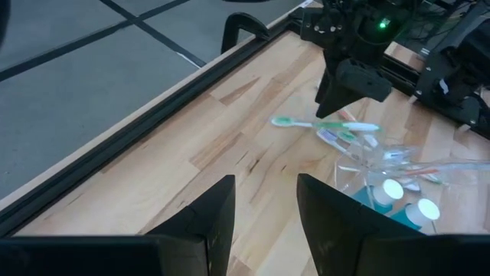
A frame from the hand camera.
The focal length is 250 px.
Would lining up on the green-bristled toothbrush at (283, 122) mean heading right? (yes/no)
Yes.
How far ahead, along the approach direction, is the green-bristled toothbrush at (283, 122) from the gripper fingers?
11.9 inches.
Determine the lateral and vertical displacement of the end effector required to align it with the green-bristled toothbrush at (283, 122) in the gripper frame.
2.0 inches to the right; 2.3 inches down.
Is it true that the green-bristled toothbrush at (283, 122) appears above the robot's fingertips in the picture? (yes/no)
Yes.
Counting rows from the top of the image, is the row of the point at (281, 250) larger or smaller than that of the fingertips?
Larger.
